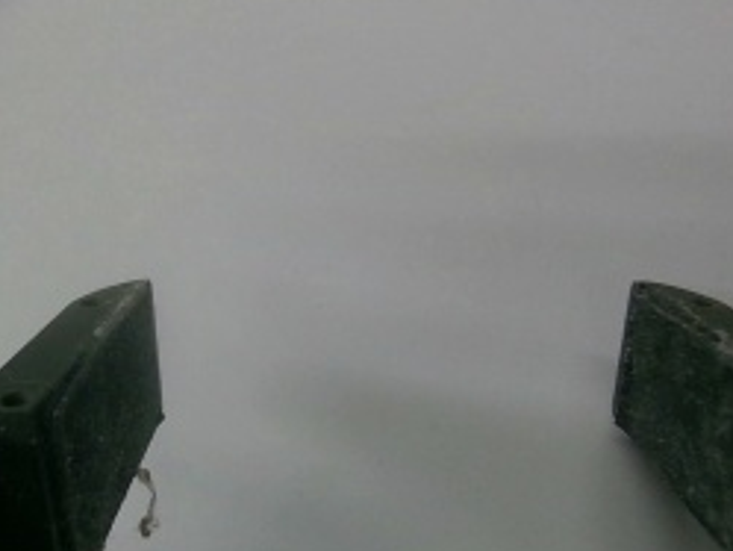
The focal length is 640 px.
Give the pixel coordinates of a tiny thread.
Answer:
(148, 520)

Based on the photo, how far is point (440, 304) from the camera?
0.435ft

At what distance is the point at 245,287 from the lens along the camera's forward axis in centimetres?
14.8

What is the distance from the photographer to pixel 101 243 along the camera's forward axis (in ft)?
0.558

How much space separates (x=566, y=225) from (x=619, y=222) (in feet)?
0.033

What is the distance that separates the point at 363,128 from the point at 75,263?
85 millimetres

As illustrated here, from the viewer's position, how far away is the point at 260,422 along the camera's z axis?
12.9 cm

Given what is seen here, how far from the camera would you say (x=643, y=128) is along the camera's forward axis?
140mm

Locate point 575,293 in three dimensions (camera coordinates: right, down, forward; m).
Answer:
(0.040, 0.003, 0.126)

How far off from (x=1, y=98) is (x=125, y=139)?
7.5 cm

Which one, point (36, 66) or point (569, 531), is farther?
point (36, 66)

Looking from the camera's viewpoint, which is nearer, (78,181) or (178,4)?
(78,181)

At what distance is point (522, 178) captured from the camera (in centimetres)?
14.1

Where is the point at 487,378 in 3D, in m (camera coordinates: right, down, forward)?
(0.023, 0.020, 0.122)

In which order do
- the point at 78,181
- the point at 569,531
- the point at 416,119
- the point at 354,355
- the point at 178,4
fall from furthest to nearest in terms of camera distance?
the point at 178,4, the point at 78,181, the point at 416,119, the point at 354,355, the point at 569,531

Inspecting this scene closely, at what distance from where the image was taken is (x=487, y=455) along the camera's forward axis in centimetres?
11.6

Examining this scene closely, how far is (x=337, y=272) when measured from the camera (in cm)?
14.3
